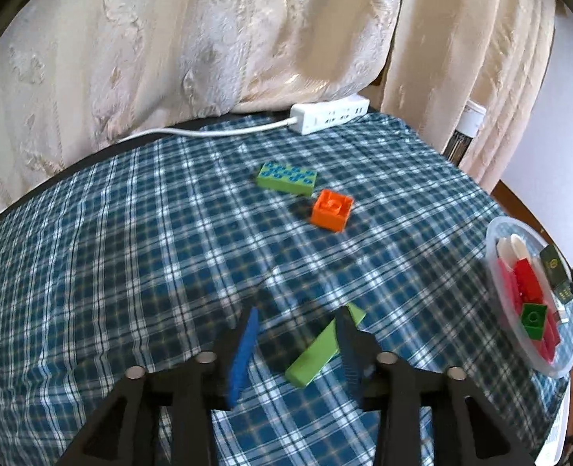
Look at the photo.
Prompt: distance camera the white power strip at x=329, y=117
Response: 368 millimeters

Prompt: How much more remote from the camera is the spot at x=295, y=76 than the orange brick at x=332, y=210?
Response: 137 millimeters

Prompt: Give me the range from the camera to the long green block at x=317, y=353.
Response: 136 millimeters

Prompt: How far back is the spot at x=116, y=145 relative to the spot at x=118, y=342, as seen by the camera?
Response: 181 millimeters

Prompt: Is the spot at x=171, y=151 farther from the camera than the spot at x=118, y=367, or is it the other way around?
Response: the spot at x=171, y=151

Prompt: Which is nearer to us in this shot, the spot at x=184, y=59 or the spot at x=233, y=135?
Response: the spot at x=184, y=59

Prompt: How far does the white power strip at x=329, y=117 sit from the long green block at x=317, y=353?
Response: 358 millimeters

